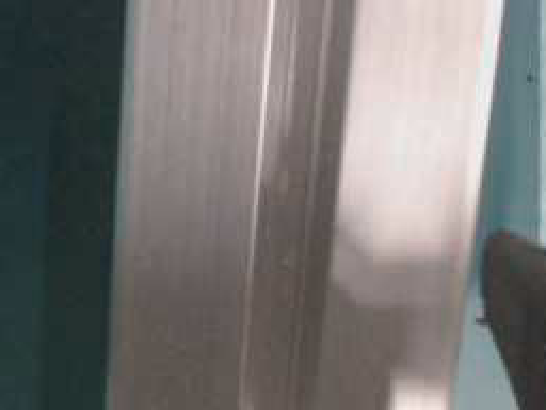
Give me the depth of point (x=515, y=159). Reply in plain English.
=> Point (x=515, y=159) appears at a camera distance of 16.8 cm.
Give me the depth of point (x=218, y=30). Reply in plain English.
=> Point (x=218, y=30) appears at a camera distance of 11.5 cm.
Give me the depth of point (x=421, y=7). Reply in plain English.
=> Point (x=421, y=7) appears at a camera distance of 11.4 cm.
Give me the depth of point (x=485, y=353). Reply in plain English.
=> Point (x=485, y=353) appears at a camera distance of 17.5 cm.
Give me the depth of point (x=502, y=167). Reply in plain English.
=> Point (x=502, y=167) appears at a camera distance of 16.8 cm.
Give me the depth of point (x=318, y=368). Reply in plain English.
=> Point (x=318, y=368) appears at a camera distance of 12.2 cm.
